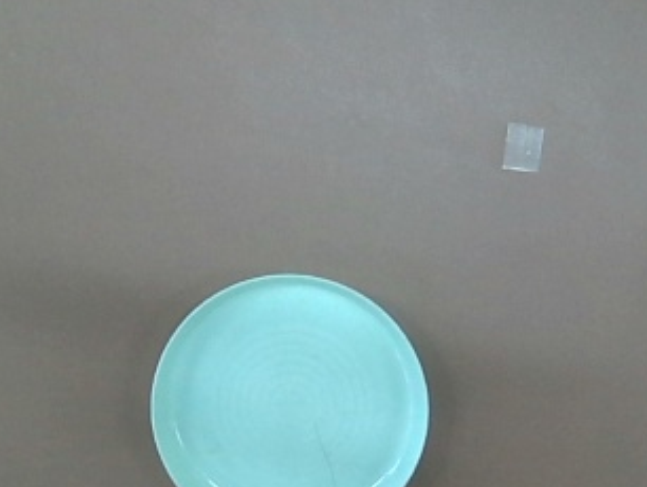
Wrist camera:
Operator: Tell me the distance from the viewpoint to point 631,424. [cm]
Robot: 54.9 cm.
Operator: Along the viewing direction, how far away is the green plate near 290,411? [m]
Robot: 0.556 m.
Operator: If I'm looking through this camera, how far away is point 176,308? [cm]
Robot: 55.3 cm.
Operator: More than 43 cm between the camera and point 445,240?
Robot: Yes.
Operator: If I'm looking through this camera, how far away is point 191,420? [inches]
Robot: 22.0 in.
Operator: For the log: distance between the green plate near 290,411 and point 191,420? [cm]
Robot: 6.8 cm.
